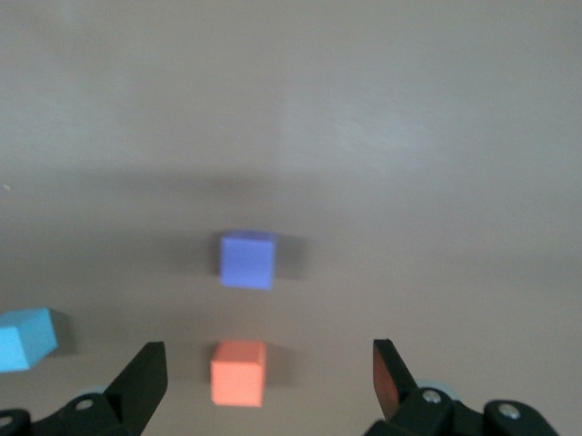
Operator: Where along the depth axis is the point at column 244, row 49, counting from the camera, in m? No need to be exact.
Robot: Roughly 0.44 meters from the viewpoint.
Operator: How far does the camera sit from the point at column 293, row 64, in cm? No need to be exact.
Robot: It's 44 centimeters away.
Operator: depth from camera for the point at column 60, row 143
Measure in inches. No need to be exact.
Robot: It's 18 inches away.
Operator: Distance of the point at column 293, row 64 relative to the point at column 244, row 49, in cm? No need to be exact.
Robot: It comes to 6 centimeters.
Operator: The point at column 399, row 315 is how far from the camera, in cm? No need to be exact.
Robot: 50 centimeters or so.
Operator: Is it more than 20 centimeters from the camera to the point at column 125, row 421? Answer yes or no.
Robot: No
